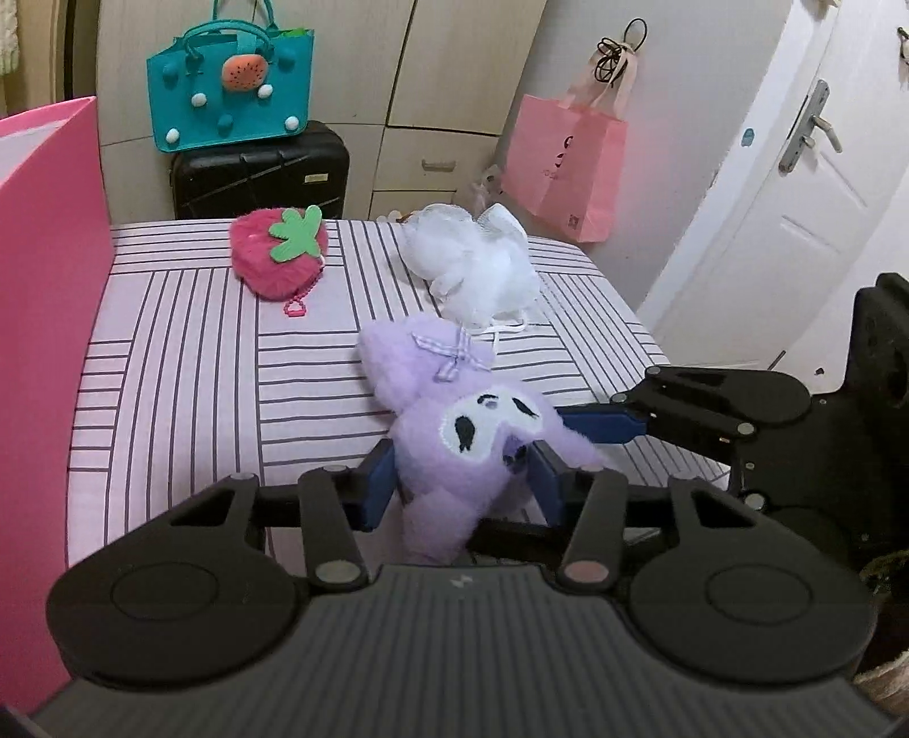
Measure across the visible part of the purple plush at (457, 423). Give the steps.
Physical span ≈ 9.2 cm
Edges: (396, 321), (510, 511)
Span in pixels = √((510 − 396)² + (511 − 321)²) = 222 px
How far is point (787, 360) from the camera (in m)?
1.251
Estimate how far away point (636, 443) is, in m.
0.226
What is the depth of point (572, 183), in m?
0.789
